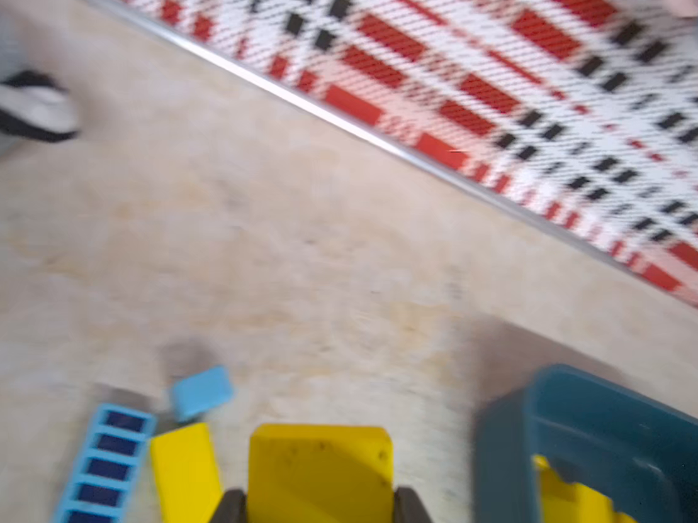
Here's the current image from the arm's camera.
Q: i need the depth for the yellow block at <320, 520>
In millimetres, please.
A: 80 millimetres or so.
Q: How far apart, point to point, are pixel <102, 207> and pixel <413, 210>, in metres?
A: Looks like 0.270 metres.
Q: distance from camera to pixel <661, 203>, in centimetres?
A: 53.8 centimetres.
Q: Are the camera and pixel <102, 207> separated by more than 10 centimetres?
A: yes
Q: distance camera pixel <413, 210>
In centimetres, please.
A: Pixel <413, 210> sits about 41.9 centimetres away.
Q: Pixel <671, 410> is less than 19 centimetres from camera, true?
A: no
